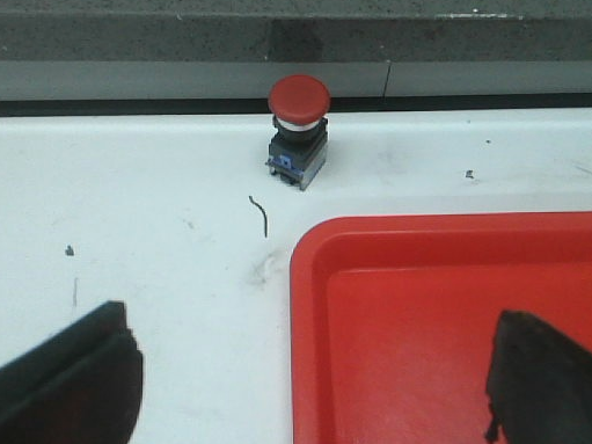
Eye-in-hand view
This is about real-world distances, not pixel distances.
Can you estimate how far the point at 124,110 is from the point at 338,372?
=> 25.5 centimetres
dist the point at 294,231 to the point at 199,60?
=> 13.1 centimetres
How much distance lies between the point at 57,252 and the point at 324,102, point to point?
=> 19.8 centimetres
